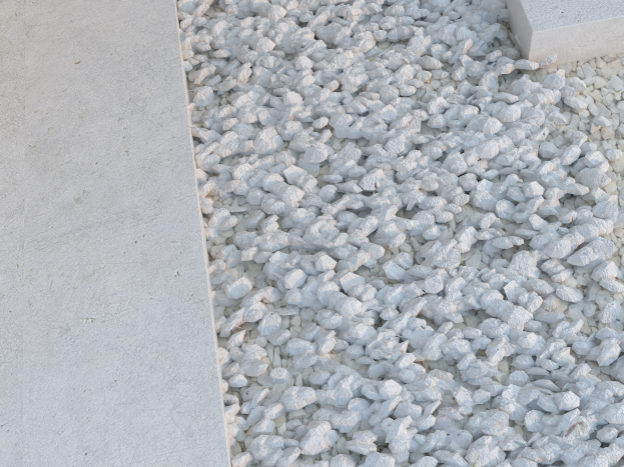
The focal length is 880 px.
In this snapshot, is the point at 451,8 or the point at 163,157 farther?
the point at 451,8

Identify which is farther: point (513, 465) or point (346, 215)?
point (346, 215)

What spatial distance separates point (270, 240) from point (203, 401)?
42 centimetres

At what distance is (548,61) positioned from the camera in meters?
2.23

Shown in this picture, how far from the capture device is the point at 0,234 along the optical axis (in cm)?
202

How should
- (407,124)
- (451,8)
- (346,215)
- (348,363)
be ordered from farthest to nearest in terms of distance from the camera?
(451,8) → (407,124) → (346,215) → (348,363)

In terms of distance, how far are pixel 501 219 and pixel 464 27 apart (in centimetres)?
56

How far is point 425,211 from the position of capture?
197 cm

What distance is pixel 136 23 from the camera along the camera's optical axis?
94.9 inches

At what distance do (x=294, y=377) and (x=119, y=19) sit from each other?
116 centimetres

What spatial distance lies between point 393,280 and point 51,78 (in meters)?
1.04

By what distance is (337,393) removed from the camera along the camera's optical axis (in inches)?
68.0

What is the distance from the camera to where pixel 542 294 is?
6.04ft

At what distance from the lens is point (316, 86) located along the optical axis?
224 centimetres

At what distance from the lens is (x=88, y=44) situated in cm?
238

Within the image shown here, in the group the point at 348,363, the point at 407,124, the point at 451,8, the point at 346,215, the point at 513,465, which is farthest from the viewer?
the point at 451,8

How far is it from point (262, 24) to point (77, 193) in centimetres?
68

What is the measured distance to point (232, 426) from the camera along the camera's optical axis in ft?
5.58

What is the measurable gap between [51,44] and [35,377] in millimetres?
990

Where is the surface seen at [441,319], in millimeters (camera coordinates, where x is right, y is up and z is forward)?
(266, -177, 1816)

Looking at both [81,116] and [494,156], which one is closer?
[494,156]

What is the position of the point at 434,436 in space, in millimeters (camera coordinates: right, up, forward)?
(233, -384, 1645)

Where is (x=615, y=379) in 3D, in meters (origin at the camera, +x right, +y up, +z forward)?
(0.60, -0.29, 1.72)
